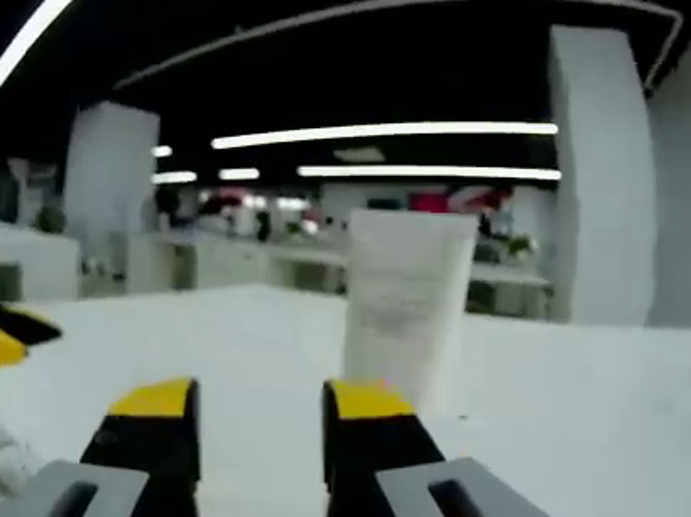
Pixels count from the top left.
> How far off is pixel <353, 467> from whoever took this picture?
The camera is 70 millimetres from pixel <353, 467>.
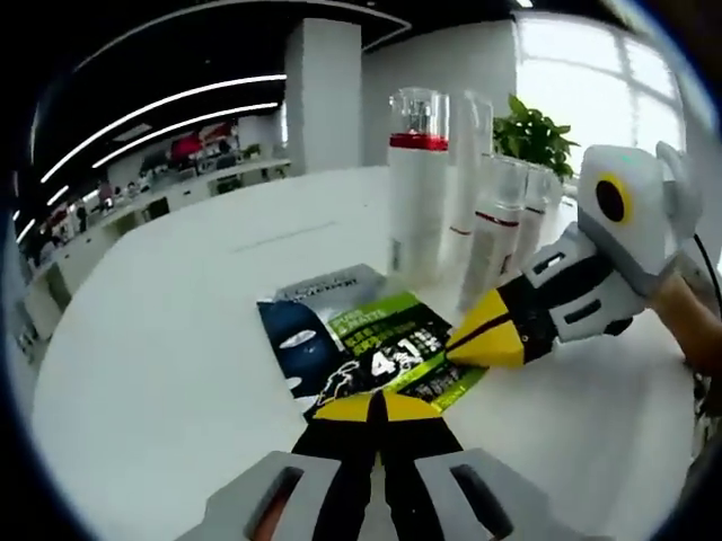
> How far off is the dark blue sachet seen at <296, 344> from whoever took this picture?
The camera is 152 millimetres from the dark blue sachet seen at <296, 344>.
